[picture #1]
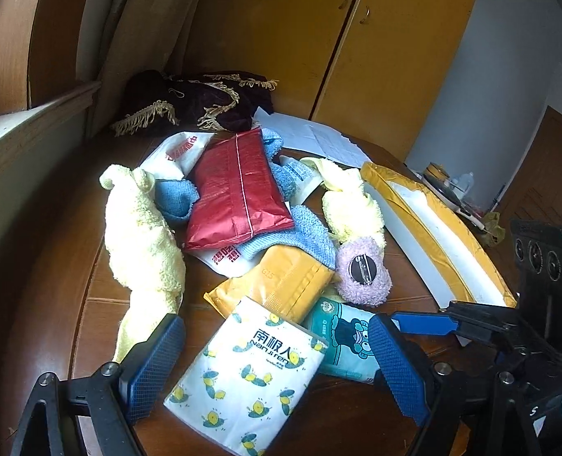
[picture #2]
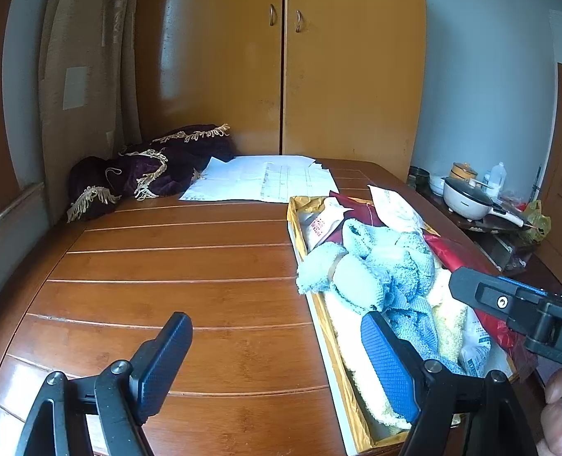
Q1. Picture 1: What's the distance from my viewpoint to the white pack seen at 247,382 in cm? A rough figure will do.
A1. ~10 centimetres

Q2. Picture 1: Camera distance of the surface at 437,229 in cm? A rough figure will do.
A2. ~40 centimetres

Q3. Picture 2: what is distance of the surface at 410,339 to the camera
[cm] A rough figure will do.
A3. ~13 centimetres

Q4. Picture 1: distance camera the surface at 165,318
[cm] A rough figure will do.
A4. ~10 centimetres

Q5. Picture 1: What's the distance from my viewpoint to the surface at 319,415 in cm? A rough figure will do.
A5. ~12 centimetres

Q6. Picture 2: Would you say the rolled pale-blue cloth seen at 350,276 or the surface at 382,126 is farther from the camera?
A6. the surface at 382,126

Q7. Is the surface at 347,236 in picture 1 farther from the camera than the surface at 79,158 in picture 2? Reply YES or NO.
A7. NO

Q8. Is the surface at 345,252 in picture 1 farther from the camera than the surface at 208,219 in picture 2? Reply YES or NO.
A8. NO

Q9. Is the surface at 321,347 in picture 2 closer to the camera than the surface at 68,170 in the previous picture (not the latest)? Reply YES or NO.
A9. YES

